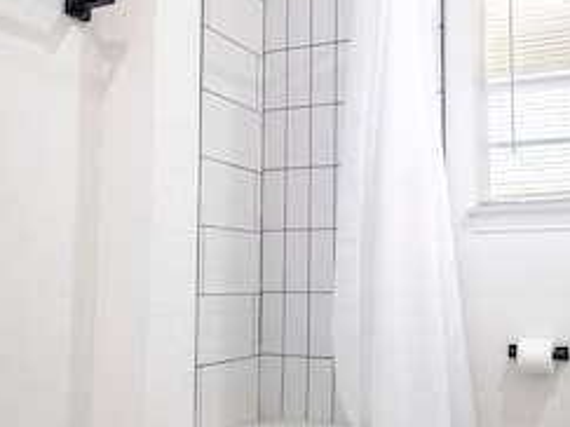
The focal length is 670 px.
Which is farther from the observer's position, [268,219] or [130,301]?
[268,219]

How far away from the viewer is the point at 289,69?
2700mm

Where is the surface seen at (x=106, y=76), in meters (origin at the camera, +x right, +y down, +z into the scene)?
(-0.28, -0.22, 1.13)

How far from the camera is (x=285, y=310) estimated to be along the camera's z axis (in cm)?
259

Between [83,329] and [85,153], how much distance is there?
278 millimetres

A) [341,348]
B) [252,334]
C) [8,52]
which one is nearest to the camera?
[8,52]

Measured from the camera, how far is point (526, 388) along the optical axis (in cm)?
219

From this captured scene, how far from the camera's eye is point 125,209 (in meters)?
1.09

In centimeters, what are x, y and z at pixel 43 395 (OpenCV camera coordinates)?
(-35, 27, 103)

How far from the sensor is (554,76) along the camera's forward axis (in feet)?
7.42

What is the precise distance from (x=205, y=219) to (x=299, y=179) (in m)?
0.43

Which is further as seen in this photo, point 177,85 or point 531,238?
point 531,238

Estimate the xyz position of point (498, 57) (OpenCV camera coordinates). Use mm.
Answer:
(783, -568, 2370)

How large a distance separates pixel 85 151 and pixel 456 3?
1.75 metres

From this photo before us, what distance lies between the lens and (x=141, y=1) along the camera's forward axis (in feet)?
3.64

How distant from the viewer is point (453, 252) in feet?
7.40

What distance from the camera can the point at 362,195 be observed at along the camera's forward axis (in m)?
2.03

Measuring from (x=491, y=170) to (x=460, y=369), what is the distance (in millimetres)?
716

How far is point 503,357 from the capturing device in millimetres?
2236

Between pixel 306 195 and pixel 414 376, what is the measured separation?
0.90 meters

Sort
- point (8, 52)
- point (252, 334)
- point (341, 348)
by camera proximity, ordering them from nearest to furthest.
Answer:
point (8, 52) → point (341, 348) → point (252, 334)

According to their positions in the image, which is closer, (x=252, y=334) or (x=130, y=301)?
(x=130, y=301)

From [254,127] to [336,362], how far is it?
1.07 metres
